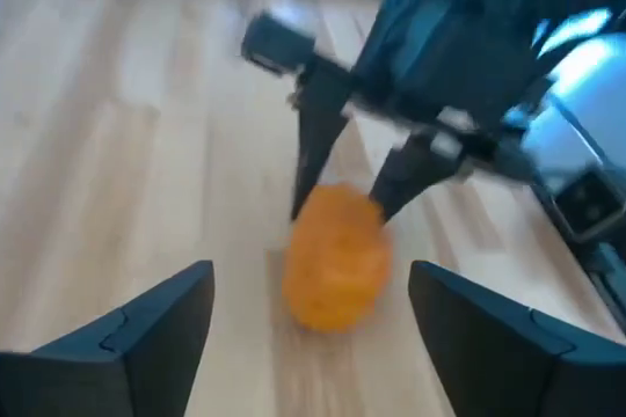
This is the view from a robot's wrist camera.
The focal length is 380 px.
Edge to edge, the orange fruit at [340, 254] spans 53 millimetres.
